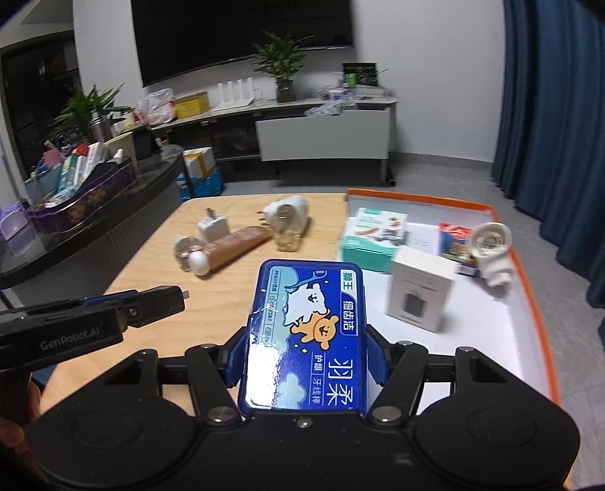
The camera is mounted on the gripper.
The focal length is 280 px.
Relative to the camera, the spot at pixel x=331, y=367 sits at a depth of 0.1 m.
Relative to the camera, the spot at pixel x=494, y=181 sits at a depth of 1.4 m.
Relative to the camera, the spot at pixel x=238, y=53 sits at a depth of 1.3 m.
Relative to the camera, the spot at pixel x=234, y=139 sits at a depth of 1.4 m.
Relative to the camera, the spot at pixel x=498, y=155 sits at a depth of 1.3 m.
Relative to the camera, the spot at pixel x=508, y=127 sits at a depth of 1.1 m.
